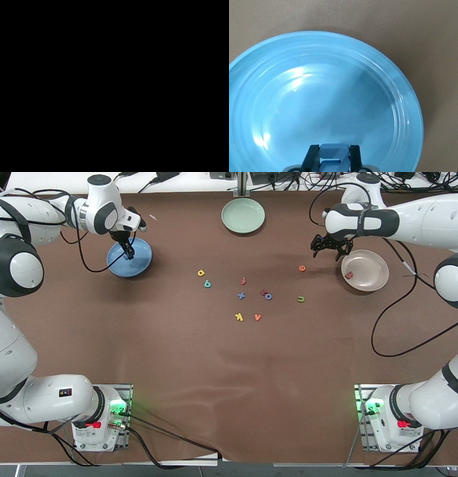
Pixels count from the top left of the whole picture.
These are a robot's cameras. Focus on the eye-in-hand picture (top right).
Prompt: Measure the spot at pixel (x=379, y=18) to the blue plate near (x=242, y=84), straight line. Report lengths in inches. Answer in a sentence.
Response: The 3D distance between the spot at pixel (x=379, y=18) and the blue plate near (x=242, y=84) comes to 5.4 in.

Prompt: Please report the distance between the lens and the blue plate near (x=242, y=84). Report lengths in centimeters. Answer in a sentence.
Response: The camera sees the blue plate near (x=242, y=84) at a depth of 18.0 cm.

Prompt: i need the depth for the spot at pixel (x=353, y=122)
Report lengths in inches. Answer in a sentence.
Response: The spot at pixel (x=353, y=122) is at a depth of 7.7 in.

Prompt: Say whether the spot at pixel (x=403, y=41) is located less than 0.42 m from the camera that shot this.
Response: Yes.

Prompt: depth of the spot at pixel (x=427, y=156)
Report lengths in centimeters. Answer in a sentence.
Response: The spot at pixel (x=427, y=156) is at a depth of 21.5 cm.

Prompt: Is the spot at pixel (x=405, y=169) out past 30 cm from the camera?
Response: No.

